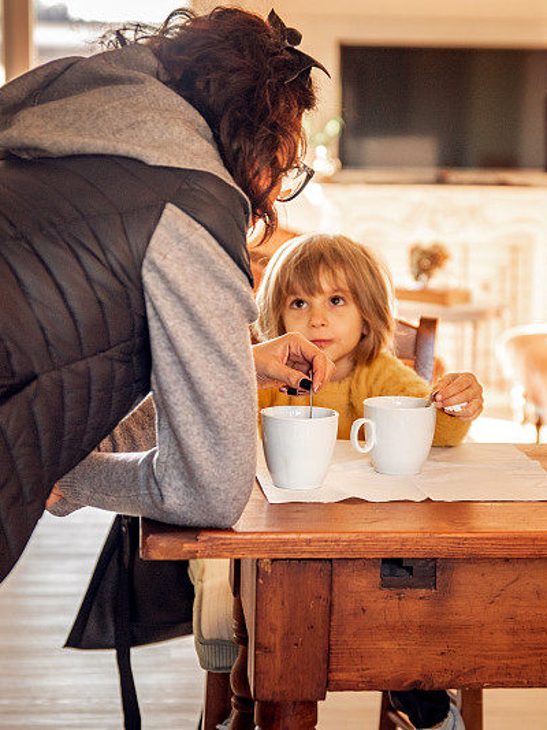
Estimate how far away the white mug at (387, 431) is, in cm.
133.5
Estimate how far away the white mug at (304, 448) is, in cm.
125.3
